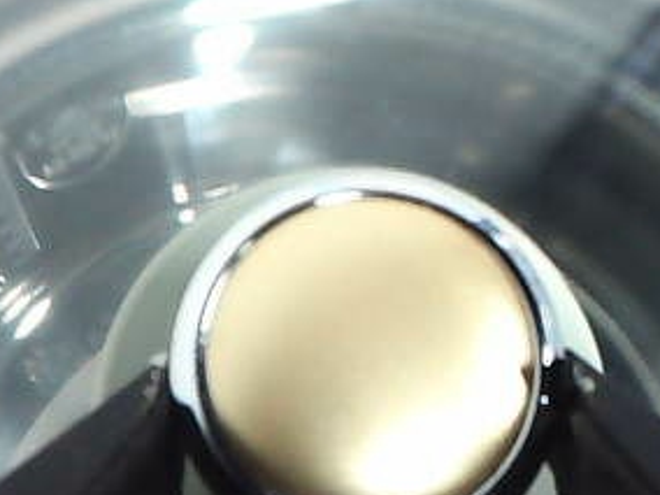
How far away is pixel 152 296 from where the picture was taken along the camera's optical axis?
0.511 ft

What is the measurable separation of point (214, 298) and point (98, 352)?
0.409 ft

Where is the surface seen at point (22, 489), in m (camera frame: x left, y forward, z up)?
(0.028, 0.098, -0.022)

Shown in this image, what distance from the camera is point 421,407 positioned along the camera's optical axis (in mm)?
114

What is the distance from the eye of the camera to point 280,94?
9.24 inches

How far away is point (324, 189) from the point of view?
0.416ft

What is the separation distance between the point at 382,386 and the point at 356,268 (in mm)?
14

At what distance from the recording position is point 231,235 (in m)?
0.125

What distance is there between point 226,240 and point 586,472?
0.157ft

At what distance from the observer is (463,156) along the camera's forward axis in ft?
0.786

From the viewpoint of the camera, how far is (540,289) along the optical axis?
0.392ft

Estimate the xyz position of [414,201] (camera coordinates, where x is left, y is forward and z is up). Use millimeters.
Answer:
(-10, 125, 6)

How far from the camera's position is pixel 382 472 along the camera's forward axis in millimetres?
111

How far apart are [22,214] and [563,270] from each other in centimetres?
12.1

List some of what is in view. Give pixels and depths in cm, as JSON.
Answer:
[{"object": "knob", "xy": [370, 361], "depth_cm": 11.6}]
